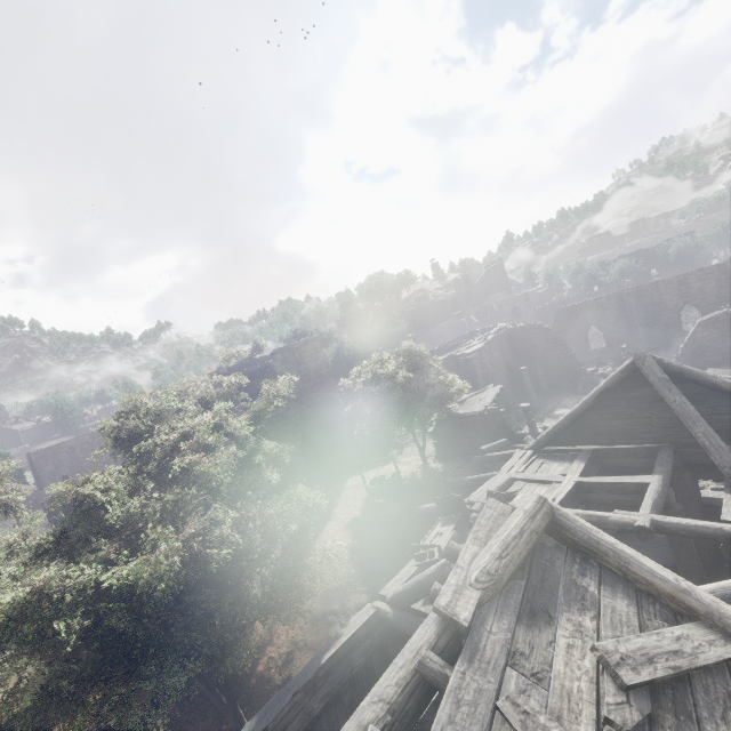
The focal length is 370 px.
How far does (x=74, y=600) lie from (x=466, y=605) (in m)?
8.05

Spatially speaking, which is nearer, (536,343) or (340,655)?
(340,655)

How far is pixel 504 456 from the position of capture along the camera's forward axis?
1588cm

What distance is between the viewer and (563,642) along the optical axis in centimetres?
380

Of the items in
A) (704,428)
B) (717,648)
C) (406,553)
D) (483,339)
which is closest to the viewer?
(717,648)

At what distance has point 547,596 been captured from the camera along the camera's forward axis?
14.1 ft

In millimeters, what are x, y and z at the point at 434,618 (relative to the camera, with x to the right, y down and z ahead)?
(736, 2694, 3893)

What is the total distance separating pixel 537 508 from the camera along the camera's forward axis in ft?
16.7

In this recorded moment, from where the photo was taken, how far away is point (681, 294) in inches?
1421

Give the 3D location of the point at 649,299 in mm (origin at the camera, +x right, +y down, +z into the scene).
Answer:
(29340, -6789, 37781)

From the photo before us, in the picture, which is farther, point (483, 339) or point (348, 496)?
point (483, 339)

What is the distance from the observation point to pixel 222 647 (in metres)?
8.17

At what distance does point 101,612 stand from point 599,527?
11.5 metres

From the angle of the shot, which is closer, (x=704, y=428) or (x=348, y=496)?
(x=704, y=428)

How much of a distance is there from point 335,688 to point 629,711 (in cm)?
646

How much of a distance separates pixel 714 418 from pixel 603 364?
102 ft

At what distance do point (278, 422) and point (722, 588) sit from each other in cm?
2067

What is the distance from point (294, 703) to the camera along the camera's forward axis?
7.05 m

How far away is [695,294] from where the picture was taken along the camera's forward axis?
35406 mm

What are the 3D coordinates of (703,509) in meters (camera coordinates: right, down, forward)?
(11.01, 4.71, 11.92)

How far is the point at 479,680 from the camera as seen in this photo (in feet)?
10.9

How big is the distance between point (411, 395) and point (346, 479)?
7904 millimetres

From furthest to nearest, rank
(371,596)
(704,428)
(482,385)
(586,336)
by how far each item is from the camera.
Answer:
(586,336) > (482,385) > (371,596) > (704,428)
